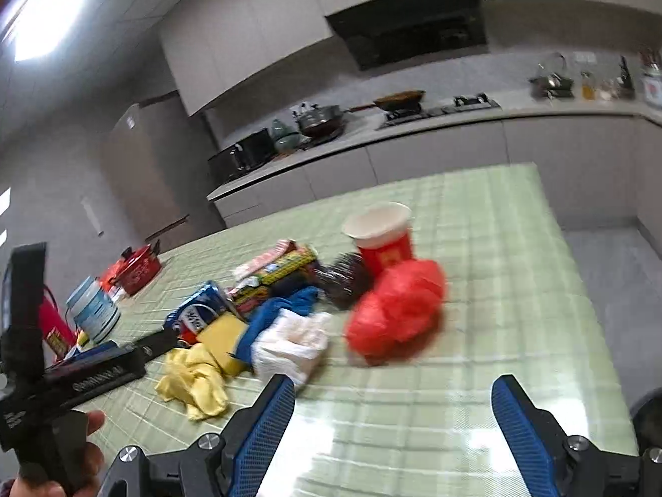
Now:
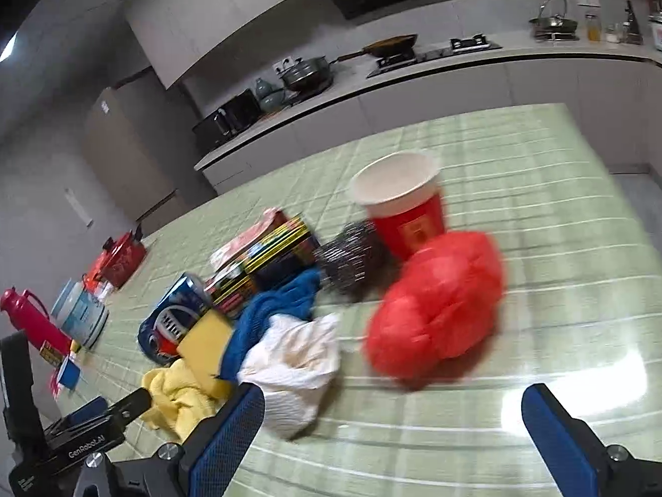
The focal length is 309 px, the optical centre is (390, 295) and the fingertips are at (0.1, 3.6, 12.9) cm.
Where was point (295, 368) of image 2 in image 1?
[295, 344]
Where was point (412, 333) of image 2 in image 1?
[377, 325]
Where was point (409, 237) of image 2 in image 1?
[384, 263]
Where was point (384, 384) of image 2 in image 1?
[356, 362]
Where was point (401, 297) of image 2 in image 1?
[371, 301]
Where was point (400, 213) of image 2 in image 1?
[380, 247]
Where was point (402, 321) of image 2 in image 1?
[370, 316]
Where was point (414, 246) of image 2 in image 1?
[386, 269]
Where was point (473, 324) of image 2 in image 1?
[418, 320]
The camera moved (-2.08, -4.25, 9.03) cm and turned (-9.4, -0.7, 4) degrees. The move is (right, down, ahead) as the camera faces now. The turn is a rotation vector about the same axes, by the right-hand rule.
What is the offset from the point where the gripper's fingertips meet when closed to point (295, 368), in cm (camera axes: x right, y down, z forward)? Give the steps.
Same point in image 1: (295, 344)
Lens distortion: small
Corrected for the turn = (295, 344) rotated by (9.4, 0.7, -4) degrees = (302, 299)
Shift in y = 299 - 368 = -69 px
Pixels from centre = 299 - 295 = 4 px
Depth = (focal length × move down - pixels from centre × move ahead) / shift = (309 × (-4.25) - 4 × 9.03) / (-69) = (-1313.25 - 36.12) / (-69) = -1349.37 / (-69) = 19.6 cm
Right of the camera ≈ -6.4 cm
Down from the camera ≈ 4.9 cm
Offset = (right, down, depth) - fingertips = (-6.4, 4.9, 19.6) - (0.1, 3.6, 12.9) = (-6.5, 1.3, 6.7) cm
Is that point where the fingertips would close? no
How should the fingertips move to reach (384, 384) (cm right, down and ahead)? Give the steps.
Same point in image 1: (356, 362)
Lens distortion: small
Corrected for the turn = (356, 362) rotated by (9.4, 0.7, -4) degrees = (363, 312)
Shift in y = 312 - 384 = -72 px
Pixels from centre = 312 - 295 = 17 px
Depth = (focal length × move down - pixels from centre × move ahead) / shift = (309 × (-4.25) - 17 × 9.03) / (-72) = (-1313.25 - 153.51) / (-72) = -1466.76 / (-72) = 20.4 cm
Right of the camera ≈ -0.4 cm
Down from the camera ≈ 6.0 cm
Offset = (right, down, depth) - fingertips = (-0.4, 6.0, 20.4) - (0.1, 3.6, 12.9) = (-0.5, 2.4, 7.5) cm
Is that point where the fingertips would close? no
